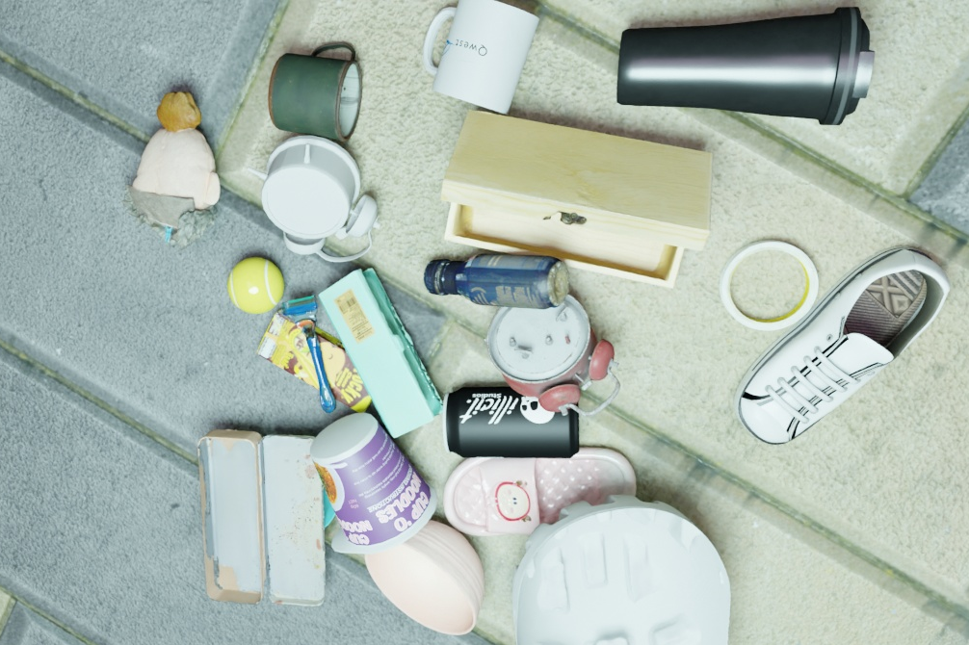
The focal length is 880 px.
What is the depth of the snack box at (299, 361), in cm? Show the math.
Opposite edges: (264, 332), (371, 399)
True size across the line of sight ≈ 15.0 cm
Size in pixels = √((371 − 264)² + (399 − 332)²) = 126 px
Depth = focal length × true size / size in pixels = 880 × 15.0 / 126 = 104.8 cm
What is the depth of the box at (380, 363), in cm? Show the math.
Opposite edges: (342, 278), (421, 427)
True size across the line of sight ≈ 18.7 cm
Size in pixels = √((421 − 342)² + (427 − 278)²) = 169 px
Depth = focal length × true size / size in pixels = 880 × 18.7 / 169 = 97.4 cm
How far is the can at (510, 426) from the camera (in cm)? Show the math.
Opposite edges: (444, 421), (578, 423)
True size across the line of sight ≈ 15.0 cm
Size in pixels = √((578 − 444)² + (423 − 421)²) = 134 px
Depth = focal length × true size / size in pixels = 880 × 15.0 / 134 = 98.5 cm
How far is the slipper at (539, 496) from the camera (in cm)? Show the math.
Opposite edges: (442, 501), (636, 482)
True size across the line of sight ≈ 22.3 cm
Size in pixels = √((636 − 442)² + (501 − 482)²) = 195 px
Depth = focal length × true size / size in pixels = 880 × 22.3 / 195 = 100.6 cm
